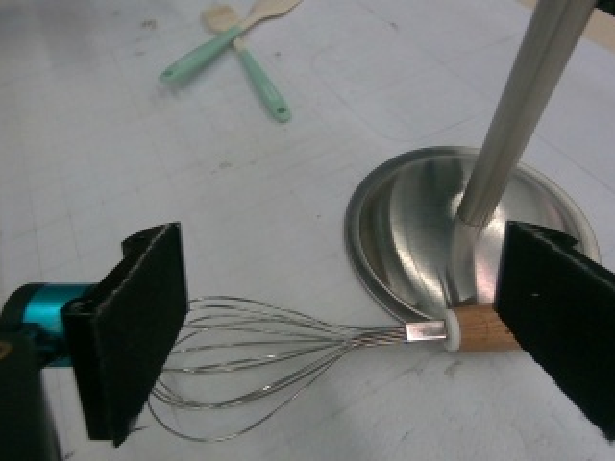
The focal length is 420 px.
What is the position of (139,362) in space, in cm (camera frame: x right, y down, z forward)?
(-3.0, 2.3, 7.3)

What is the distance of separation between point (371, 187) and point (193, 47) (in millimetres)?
246

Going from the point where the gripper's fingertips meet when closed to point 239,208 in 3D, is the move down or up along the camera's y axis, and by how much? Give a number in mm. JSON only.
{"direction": "up", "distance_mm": 21}

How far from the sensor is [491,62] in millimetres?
362

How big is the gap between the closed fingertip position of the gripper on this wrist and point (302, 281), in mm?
133

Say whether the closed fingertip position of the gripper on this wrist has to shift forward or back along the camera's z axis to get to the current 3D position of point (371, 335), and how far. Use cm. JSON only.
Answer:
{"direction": "forward", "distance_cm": 10.7}

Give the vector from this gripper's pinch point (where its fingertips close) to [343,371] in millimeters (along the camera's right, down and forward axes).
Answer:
(12, 65, 99)

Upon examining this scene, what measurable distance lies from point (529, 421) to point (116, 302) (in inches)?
7.90

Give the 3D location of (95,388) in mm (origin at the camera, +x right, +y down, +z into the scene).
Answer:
(-33, 25, 64)

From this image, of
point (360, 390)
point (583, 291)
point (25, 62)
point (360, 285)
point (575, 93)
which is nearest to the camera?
point (583, 291)

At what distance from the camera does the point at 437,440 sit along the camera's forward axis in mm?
192

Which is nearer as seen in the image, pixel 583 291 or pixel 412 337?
pixel 583 291

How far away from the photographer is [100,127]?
0.335 metres

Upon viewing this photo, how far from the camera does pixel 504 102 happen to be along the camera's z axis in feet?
0.609

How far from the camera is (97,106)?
1.157 ft

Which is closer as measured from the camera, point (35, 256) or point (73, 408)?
point (73, 408)

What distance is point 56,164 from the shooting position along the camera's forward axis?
0.312m

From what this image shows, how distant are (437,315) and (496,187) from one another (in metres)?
0.073

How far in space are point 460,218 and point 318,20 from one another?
0.280m

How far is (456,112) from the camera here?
1.066 feet

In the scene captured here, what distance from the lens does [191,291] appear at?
243mm

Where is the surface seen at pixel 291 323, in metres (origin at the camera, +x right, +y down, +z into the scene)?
(-0.009, 0.051, 0.228)

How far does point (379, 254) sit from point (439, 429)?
0.096m

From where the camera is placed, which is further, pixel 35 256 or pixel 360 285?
pixel 35 256

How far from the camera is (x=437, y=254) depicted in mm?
244

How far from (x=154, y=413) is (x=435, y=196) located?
20.5 centimetres

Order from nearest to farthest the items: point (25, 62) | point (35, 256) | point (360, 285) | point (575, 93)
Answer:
point (360, 285)
point (35, 256)
point (575, 93)
point (25, 62)
